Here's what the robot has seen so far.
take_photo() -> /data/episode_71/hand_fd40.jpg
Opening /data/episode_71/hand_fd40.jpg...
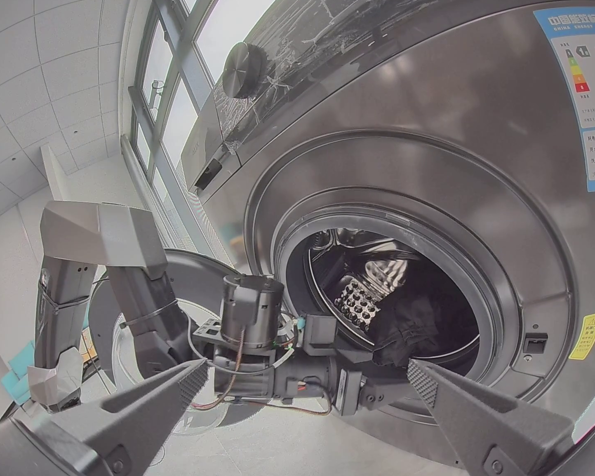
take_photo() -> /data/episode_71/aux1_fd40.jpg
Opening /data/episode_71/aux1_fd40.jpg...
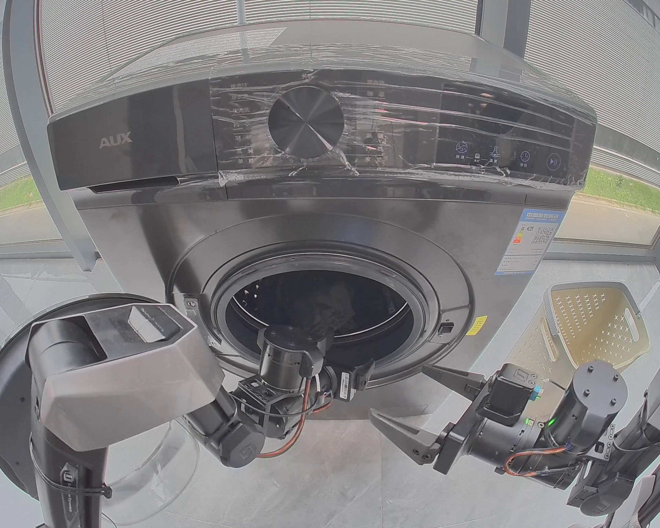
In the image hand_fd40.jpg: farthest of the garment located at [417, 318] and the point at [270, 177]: The garment located at [417, 318].
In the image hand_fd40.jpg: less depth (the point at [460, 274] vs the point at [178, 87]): The point at [460, 274].
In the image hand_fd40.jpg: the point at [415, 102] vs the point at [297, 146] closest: The point at [415, 102].
